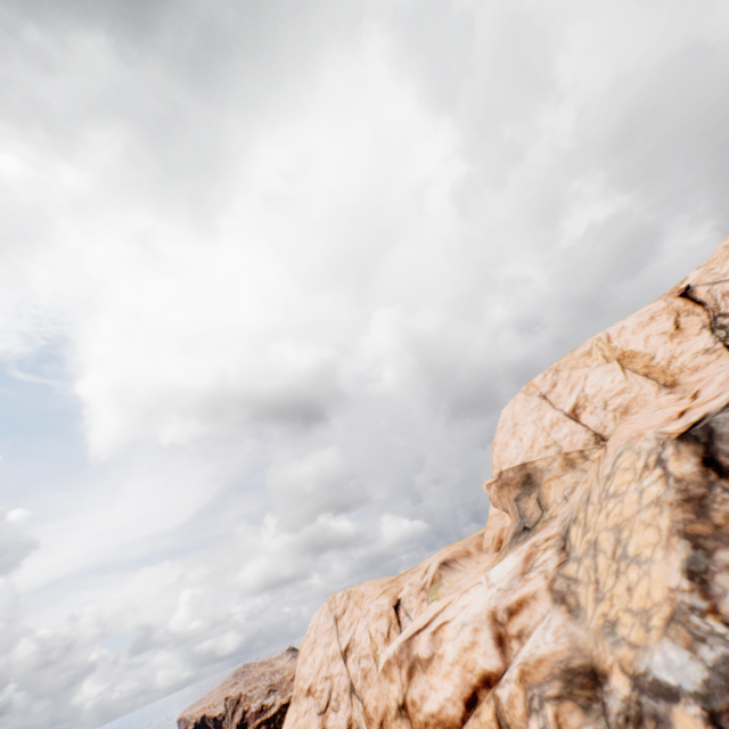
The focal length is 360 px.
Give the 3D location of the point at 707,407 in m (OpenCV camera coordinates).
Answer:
(10.78, 1.34, 11.44)

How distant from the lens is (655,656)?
8797 millimetres

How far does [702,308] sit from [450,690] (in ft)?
90.3

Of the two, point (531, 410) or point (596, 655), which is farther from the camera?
point (531, 410)

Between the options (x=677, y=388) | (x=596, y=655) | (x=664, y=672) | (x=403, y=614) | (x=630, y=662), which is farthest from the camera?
(x=403, y=614)

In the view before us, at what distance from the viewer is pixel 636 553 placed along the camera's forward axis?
10516mm

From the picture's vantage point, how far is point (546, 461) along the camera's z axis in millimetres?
32594

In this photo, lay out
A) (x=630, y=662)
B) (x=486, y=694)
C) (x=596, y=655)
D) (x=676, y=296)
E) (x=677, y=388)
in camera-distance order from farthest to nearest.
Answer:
(x=676, y=296), (x=677, y=388), (x=486, y=694), (x=596, y=655), (x=630, y=662)

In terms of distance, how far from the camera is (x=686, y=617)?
8.53 m

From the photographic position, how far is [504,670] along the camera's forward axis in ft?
42.7

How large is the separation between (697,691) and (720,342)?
2321 cm

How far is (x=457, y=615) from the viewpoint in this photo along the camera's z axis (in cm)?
1511

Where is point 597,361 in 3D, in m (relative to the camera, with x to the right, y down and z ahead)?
(21.47, -0.26, 33.59)

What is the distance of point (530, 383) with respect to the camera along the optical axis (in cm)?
4156

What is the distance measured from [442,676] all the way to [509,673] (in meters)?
3.91

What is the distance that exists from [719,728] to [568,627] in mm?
4579

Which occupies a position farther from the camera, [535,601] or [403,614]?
[403,614]

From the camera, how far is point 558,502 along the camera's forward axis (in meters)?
26.7

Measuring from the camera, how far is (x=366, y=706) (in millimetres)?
16703

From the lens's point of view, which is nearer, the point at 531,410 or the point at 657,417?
the point at 657,417

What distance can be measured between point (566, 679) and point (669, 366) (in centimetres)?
2366

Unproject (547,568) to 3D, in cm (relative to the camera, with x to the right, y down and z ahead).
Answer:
(704, 788, 1404)

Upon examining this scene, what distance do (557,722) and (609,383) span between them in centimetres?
2780
